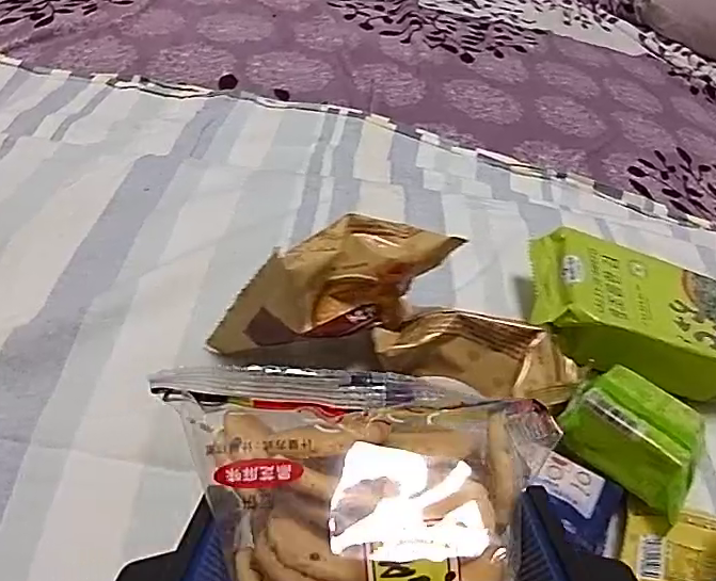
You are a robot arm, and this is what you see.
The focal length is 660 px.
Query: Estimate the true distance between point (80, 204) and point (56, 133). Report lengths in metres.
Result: Approx. 0.190 m
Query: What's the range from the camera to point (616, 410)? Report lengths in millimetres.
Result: Approx. 265 mm
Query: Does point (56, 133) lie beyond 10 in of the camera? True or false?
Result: True
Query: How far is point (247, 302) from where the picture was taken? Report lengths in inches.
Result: Approx. 10.4 in
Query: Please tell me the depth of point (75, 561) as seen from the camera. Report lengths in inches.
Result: Approx. 8.2 in
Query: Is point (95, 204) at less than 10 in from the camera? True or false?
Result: False
